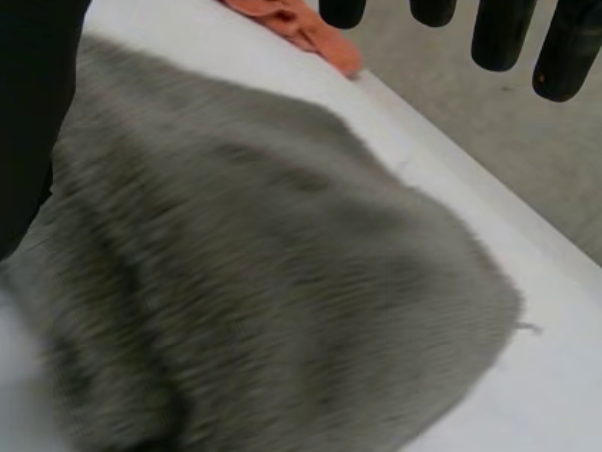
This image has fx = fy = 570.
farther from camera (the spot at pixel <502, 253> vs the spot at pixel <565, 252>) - the spot at pixel <565, 252>
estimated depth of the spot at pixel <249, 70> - 19.9in
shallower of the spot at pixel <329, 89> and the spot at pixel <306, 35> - the spot at pixel <329, 89>
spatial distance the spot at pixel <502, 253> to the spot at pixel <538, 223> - 9.2in
